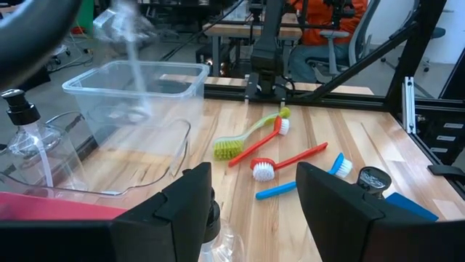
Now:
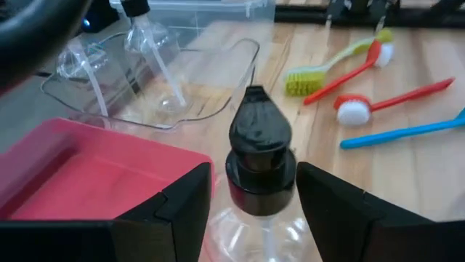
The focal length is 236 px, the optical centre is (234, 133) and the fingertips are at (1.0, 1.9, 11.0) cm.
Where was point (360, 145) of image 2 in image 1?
[269, 196]
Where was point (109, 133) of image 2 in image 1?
[53, 201]
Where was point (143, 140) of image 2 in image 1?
[90, 205]
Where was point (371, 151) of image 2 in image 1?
[277, 199]
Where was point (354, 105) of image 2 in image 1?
[263, 166]
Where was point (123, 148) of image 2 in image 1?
[70, 214]
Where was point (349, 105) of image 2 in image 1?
[259, 166]
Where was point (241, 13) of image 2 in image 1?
[176, 99]
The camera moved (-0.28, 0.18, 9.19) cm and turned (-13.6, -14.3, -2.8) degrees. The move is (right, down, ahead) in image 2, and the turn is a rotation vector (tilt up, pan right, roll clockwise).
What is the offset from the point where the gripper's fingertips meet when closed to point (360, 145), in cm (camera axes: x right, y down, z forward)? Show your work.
In image 1: (269, 196)
Lens distortion: small
Corrected for the turn = (269, 196) rotated by (13.6, 14.3, 2.8) degrees = (329, 144)
Shift in x = 329 - 360 = -31 px
Pixels from centre = 329 - 234 = 95 px
Depth = (focal length · move right - pixels from centre · move ahead) / shift = (236 · (-0.28) - 95 · 9.19) / (-31) = (-66.08 - 873.05) / (-31) = -939.13 / (-31) = 30.3 cm
Right of the camera = (x - centre x) · depth / focal length = (360 - 234) · 30.3 / 236 = 16.2 cm
Down from the camera = (y - centre y) · depth / focal length = (145 - 133) · 30.3 / 236 = 1.5 cm
From the fingertips = (right, down, depth) - fingertips = (16.2, 1.5, 30.3) - (1.0, 1.9, 11.0) = (15.2, -0.4, 19.3) cm
Would closing now pinch that exact spot? no
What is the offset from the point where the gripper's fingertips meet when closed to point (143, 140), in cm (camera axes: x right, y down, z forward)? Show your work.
In image 1: (90, 205)
Lens distortion: small
Corrected for the turn = (90, 205) rotated by (13.6, 14.3, 2.8) degrees = (164, 138)
Shift in x = 164 - 143 = 21 px
Pixels from centre = 164 - 234 = -70 px
Depth = (focal length · move right - pixels from centre · move ahead) / shift = (236 · (-0.28) - (-70) · 9.19) / 21 = (-66.08 - (-643.3)) / 21 = 577.22 / 21 = 27.5 cm
Right of the camera = (x - centre x) · depth / focal length = (143 - 234) · 27.5 / 236 = -10.6 cm
Down from the camera = (y - centre y) · depth / focal length = (140 - 133) · 27.5 / 236 = 0.8 cm
From the fingertips = (right, down, depth) - fingertips = (-10.6, 0.8, 27.5) - (1.0, 1.9, 11.0) = (-11.6, -1.1, 16.5) cm
Would closing now pinch that exact spot? no
